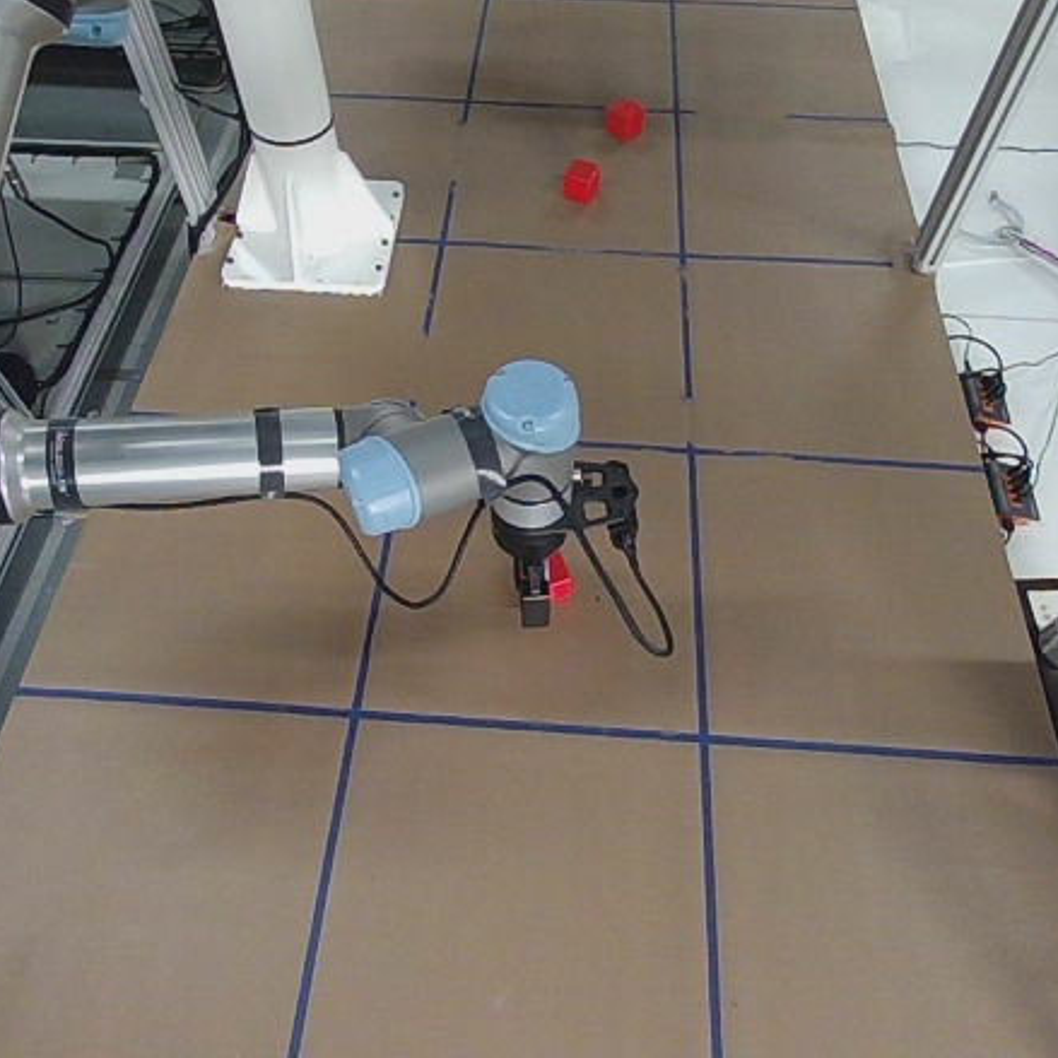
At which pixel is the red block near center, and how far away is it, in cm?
(582, 179), 151.8 cm
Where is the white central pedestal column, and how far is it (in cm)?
(307, 220), 137.4 cm
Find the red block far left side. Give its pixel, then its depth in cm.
(625, 116), 162.0 cm
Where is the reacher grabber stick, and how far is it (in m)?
(1013, 232), 1.645 m
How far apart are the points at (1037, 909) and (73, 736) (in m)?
1.052
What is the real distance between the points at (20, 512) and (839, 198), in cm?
136.9
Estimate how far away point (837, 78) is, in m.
1.774
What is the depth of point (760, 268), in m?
1.455
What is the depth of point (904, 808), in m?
0.963
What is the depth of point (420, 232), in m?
1.501
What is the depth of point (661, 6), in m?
1.938
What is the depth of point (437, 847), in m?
0.941
